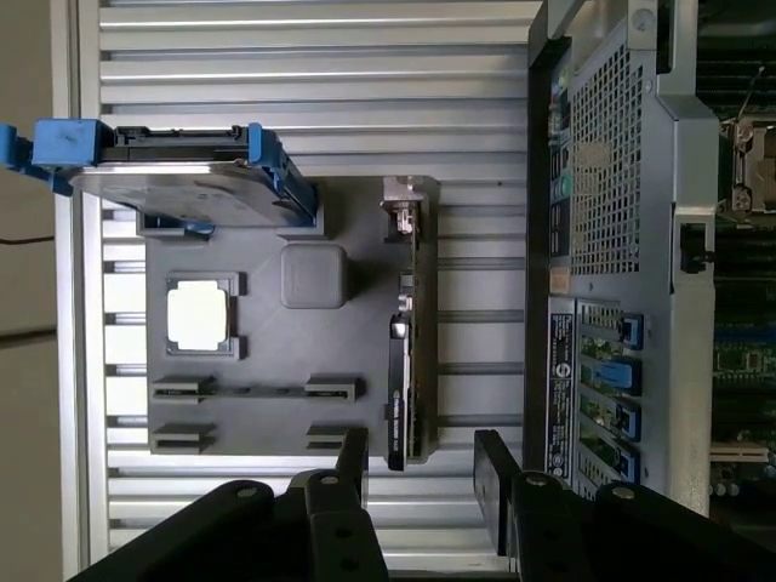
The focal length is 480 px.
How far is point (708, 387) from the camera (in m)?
0.186
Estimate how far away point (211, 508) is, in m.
0.097
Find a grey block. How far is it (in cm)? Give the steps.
Position in the image: (313, 269)
Edge pixels: (280, 276), (346, 276)
Apparent size = 346 − 280 = 66 px
Physical size ≈ 2.9 cm
Depth = focal length × physical size ÷ apparent size = 480 × 2.9 ÷ 66 = 21.1 cm
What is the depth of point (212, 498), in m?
0.101
